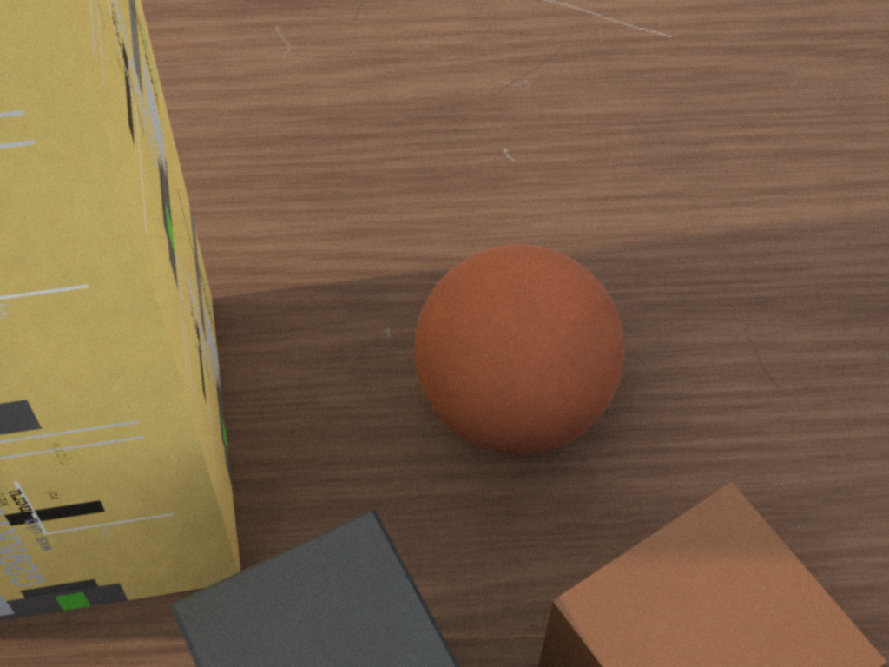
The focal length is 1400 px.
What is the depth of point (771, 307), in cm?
31.8
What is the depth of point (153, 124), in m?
0.227
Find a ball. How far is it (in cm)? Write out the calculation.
Pixel: (519, 349)
Edge pixels: (520, 244), (520, 453)
Span in pixels = 453 − 244 = 209 px
Actual span ≈ 4.1 cm
Depth = focal length × actual span / span in pixels = 1400 × 4.1 / 209 = 27.5 cm
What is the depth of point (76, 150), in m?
0.163
